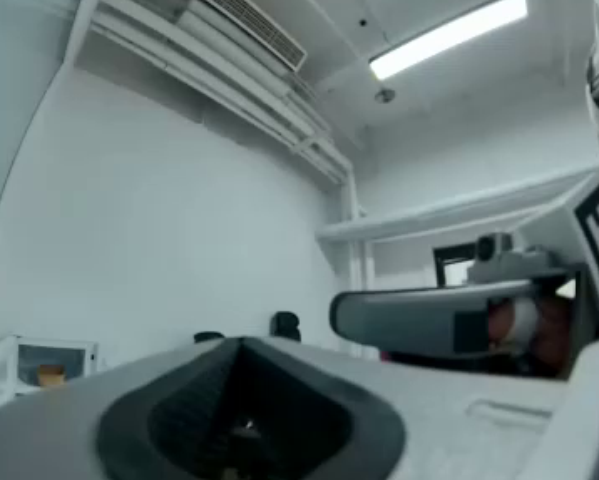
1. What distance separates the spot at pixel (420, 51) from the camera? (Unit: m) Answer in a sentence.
The distance from the camera to the spot at pixel (420, 51) is 1.631 metres.
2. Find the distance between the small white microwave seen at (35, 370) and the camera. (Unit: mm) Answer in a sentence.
The small white microwave seen at (35, 370) has a depth from the camera of 727 millimetres.
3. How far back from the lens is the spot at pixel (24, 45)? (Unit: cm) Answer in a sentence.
Looking through the camera, the spot at pixel (24, 45) is about 37.3 centimetres away.
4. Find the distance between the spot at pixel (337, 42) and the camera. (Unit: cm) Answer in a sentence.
From the viewpoint of this photo, the spot at pixel (337, 42) is 206.8 centimetres away.
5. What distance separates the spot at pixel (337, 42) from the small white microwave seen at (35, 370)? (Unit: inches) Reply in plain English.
Straight-line distance, the spot at pixel (337, 42) to the small white microwave seen at (35, 370): 130.7 inches.
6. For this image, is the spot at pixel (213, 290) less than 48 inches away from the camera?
No.
